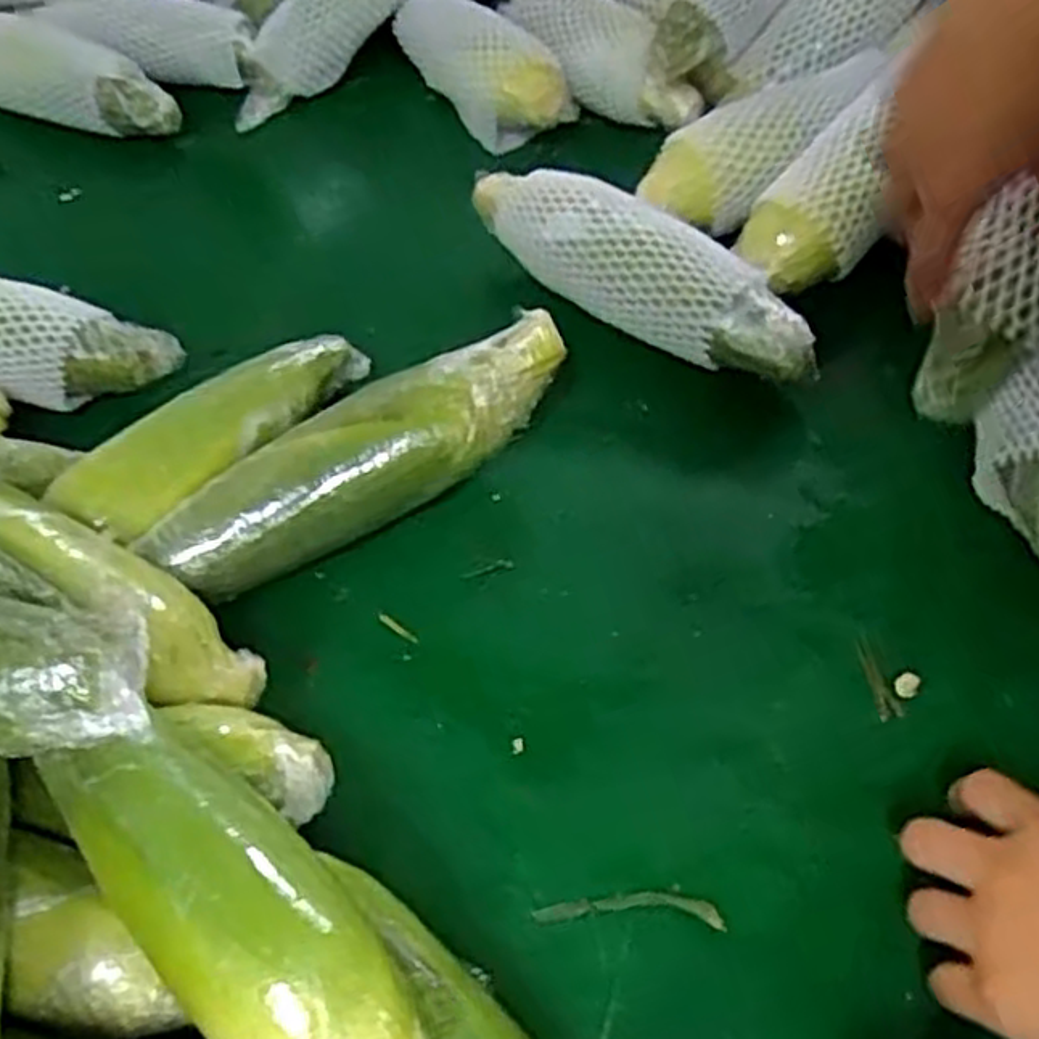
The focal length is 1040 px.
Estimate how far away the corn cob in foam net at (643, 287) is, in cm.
65.7
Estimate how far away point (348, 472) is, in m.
0.544
